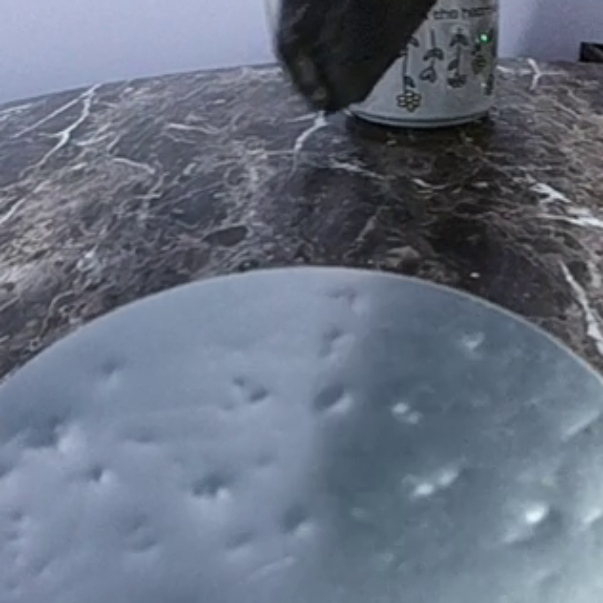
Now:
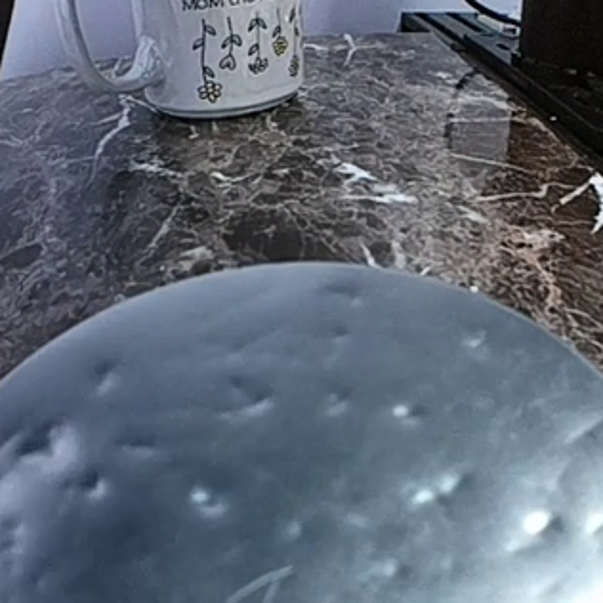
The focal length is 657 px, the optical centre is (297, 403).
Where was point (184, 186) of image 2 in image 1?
[386, 188]
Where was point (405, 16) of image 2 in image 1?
[585, 46]
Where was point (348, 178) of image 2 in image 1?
[543, 198]
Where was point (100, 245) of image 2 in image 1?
[306, 233]
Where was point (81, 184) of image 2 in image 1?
[282, 175]
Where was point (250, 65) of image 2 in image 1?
[450, 80]
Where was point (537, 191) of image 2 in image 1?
out of view
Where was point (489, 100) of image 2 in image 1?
out of view
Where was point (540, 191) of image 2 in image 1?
out of view
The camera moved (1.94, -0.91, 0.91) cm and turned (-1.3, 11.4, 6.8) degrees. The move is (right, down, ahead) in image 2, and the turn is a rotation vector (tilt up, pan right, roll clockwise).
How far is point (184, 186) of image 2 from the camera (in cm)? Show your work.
Same point in image 1: (386, 188)
Lens distortion: too large to triangulate
Estimated depth ≈ 25.4 cm
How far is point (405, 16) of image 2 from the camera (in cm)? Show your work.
Same point in image 1: (585, 46)
Lens distortion: too large to triangulate
Estimated depth ≈ 49.6 cm
